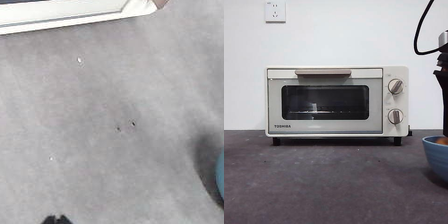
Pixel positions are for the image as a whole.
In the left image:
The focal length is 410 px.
For the point at (137, 78) versus the point at (11, 205), the deeper object is the point at (137, 78).
Of the point at (143, 200) and the point at (207, 84), the lower depth value goes to the point at (143, 200).
From where the picture was taken, the point at (45, 143) is about 42.3 cm away.
The point at (111, 1) lies at roughly 50.0 cm from the camera.
Along the camera's viewing axis, the point at (140, 86) is 53.4 cm out.
The vector from the point at (111, 1) to the point at (11, 205) has a length of 27.0 cm.
The real-world distance between the point at (137, 78) and the point at (207, 84) is approximately 12.0 cm.
